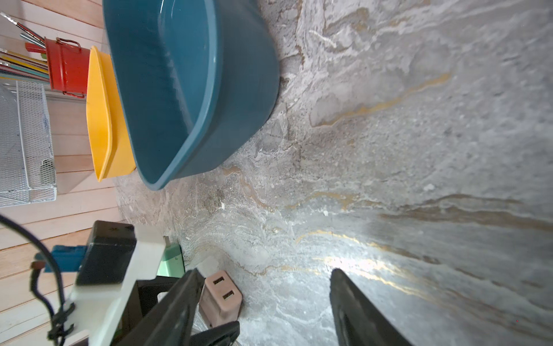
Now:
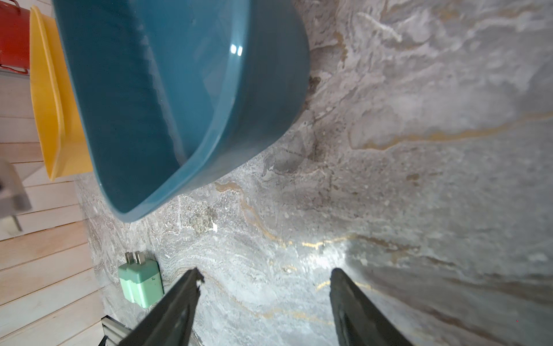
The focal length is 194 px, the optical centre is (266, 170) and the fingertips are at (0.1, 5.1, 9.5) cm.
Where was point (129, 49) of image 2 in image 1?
[160, 71]
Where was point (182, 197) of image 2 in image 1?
[198, 185]
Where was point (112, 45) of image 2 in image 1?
[148, 69]
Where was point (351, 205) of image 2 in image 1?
[314, 170]
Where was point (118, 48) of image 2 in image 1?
[152, 71]
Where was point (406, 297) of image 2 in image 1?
[355, 235]
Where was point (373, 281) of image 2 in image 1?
[332, 227]
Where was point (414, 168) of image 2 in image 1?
[350, 135]
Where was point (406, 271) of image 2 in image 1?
[352, 214]
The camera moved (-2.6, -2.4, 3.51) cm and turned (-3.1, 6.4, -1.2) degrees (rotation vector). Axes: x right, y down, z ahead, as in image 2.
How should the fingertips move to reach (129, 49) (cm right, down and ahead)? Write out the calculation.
In image 1: (160, 71)
Lens distortion: small
Corrected for the turn = (160, 71) rotated by (3.1, -6.4, 1.2) degrees = (128, 47)
Disparity in y = 47 - 49 = -2 px, too small to triangulate
Estimated depth: about 18.9 cm
Right of the camera: about -13.4 cm
Down from the camera: about -11.0 cm
Offset = (right, down, depth) - fingertips = (-13.4, -11.0, 18.9) - (0.1, 5.1, 9.5) = (-13.5, -16.1, 9.4) cm
Between the fingers? no
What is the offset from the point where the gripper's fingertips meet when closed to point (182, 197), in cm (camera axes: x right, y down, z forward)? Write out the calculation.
In image 1: (198, 185)
Lens distortion: small
Corrected for the turn = (198, 185) rotated by (3.1, -6.4, 1.2) degrees = (173, 173)
Disparity in y = 173 - 197 = -24 px
Pixels from centre = 173 - 170 = 3 px
Depth = (focal length * move down - pixels from centre * move ahead) / disparity = (194 * (-2.4) - 3 * 3.51) / (-24) = (-465.6 - 10.53) / (-24) = -476.13 / (-24) = 19.8 cm
Right of the camera: about -8.6 cm
Down from the camera: about 2.6 cm
Offset = (right, down, depth) - fingertips = (-8.6, 2.6, 19.8) - (0.1, 5.1, 9.5) = (-8.7, -2.5, 10.3) cm
Between the fingers? no
